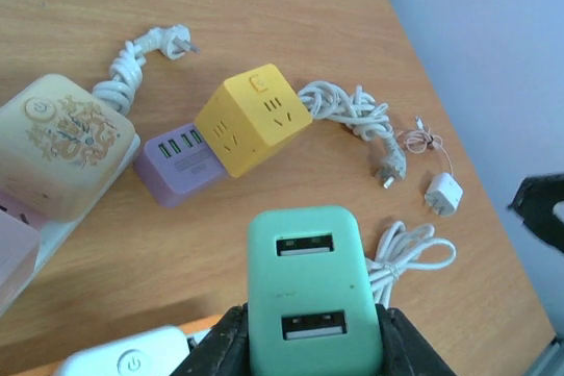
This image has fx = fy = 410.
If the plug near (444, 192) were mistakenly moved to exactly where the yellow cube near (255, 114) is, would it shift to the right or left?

left

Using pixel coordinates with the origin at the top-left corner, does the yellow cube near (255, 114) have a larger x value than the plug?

no

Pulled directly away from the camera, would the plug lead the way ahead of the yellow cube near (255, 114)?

yes

